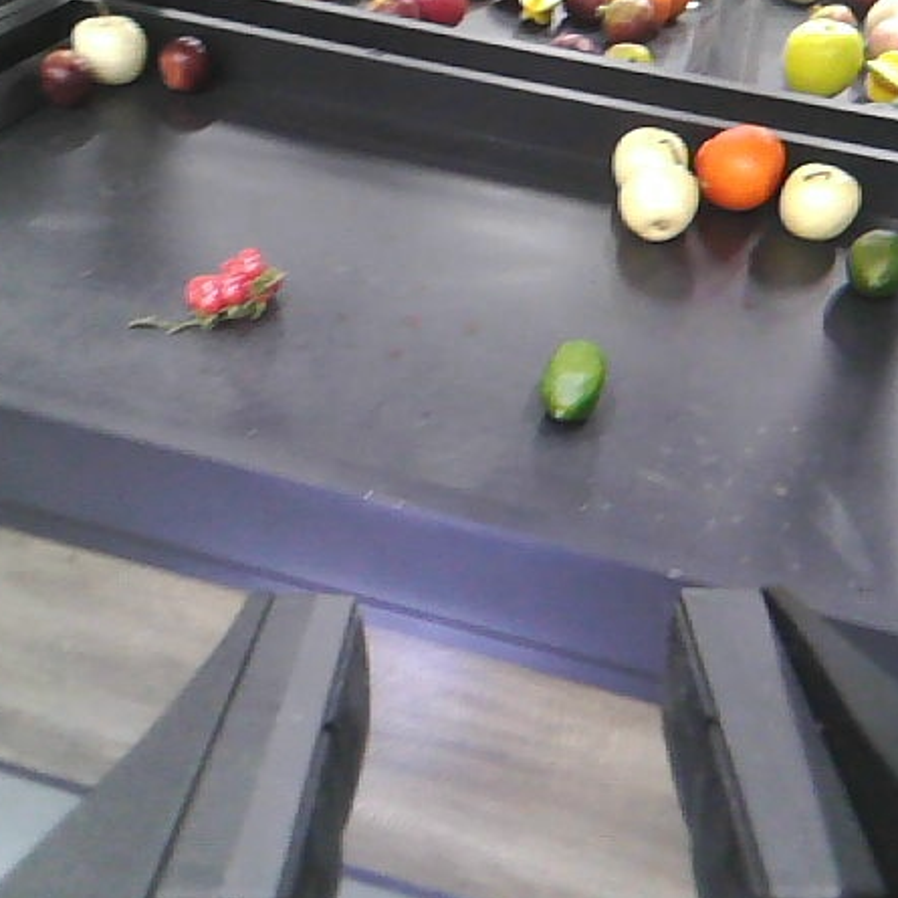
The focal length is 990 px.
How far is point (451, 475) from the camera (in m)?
0.75
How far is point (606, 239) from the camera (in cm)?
106.0
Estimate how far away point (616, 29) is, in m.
1.47
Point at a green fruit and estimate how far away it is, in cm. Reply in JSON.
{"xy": [574, 376], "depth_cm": 78.4}
